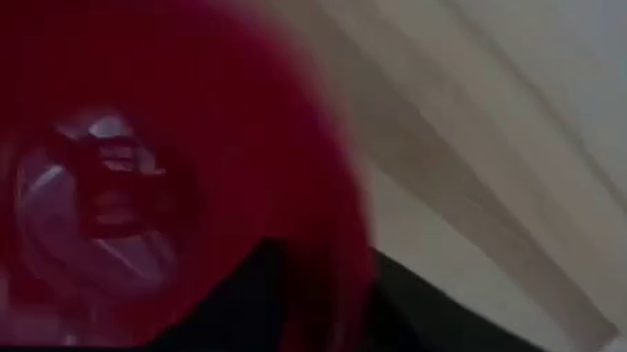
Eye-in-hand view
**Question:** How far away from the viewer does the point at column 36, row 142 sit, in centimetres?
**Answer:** about 11.0 centimetres

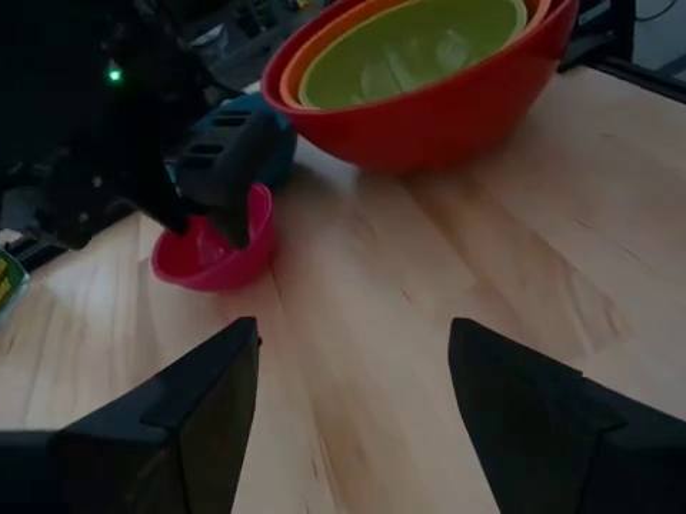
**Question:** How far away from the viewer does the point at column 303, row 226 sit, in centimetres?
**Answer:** about 42.3 centimetres

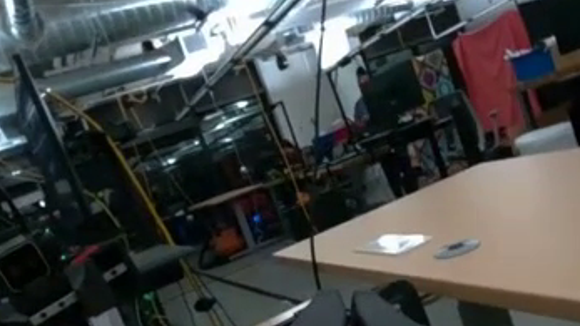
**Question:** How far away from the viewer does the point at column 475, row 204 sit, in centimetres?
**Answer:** about 109.6 centimetres

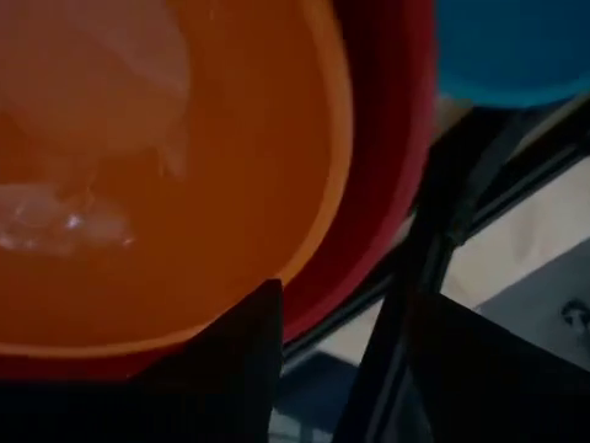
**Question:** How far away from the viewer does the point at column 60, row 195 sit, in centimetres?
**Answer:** about 18.2 centimetres

